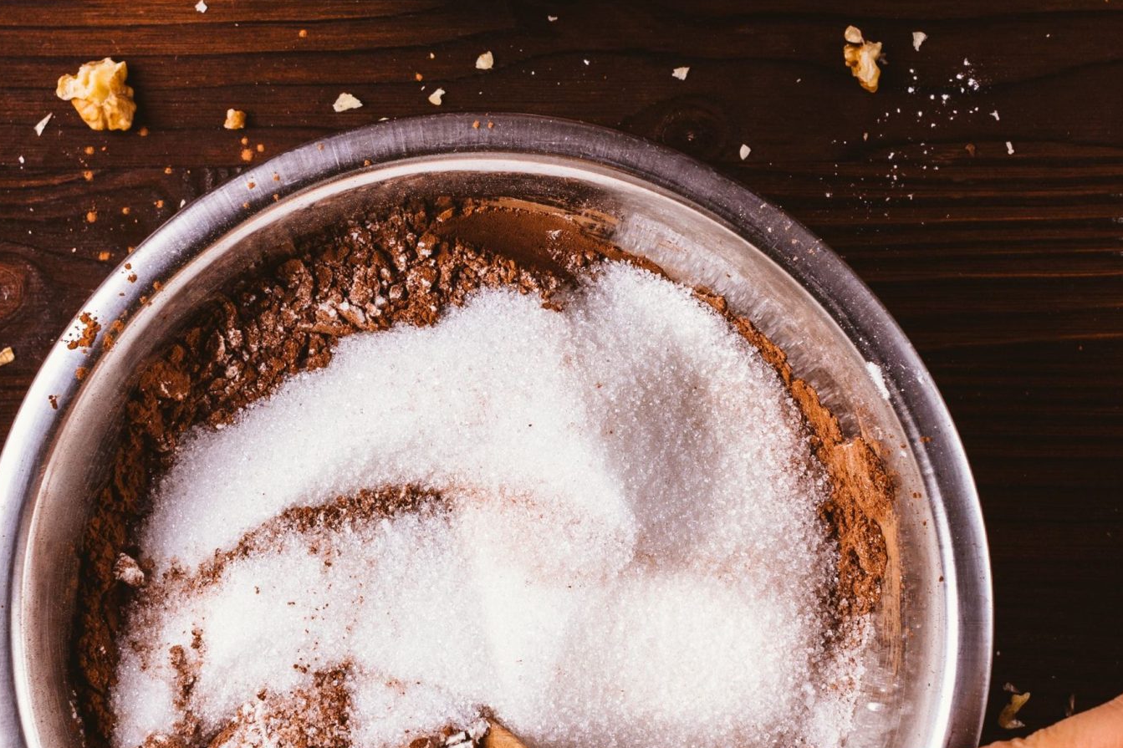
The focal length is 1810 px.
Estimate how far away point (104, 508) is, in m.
0.42
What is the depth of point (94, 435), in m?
0.42
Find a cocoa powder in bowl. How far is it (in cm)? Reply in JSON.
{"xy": [311, 742], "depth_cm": 40.4}
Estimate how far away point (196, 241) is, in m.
0.41
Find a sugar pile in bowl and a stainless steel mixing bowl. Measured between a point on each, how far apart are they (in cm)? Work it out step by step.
Sugar pile in bowl: pixel (489, 571), depth ≈ 41.2 cm
Stainless steel mixing bowl: pixel (275, 228), depth ≈ 41.4 cm
Gap across the image ≈ 9.2 cm
Depth gap = 41.4 − 41.2 = 0.2 cm
Straight-line distance = √(gap across the image² + depth gap²) = √(9.2² + 0.2²) = 9.2 cm
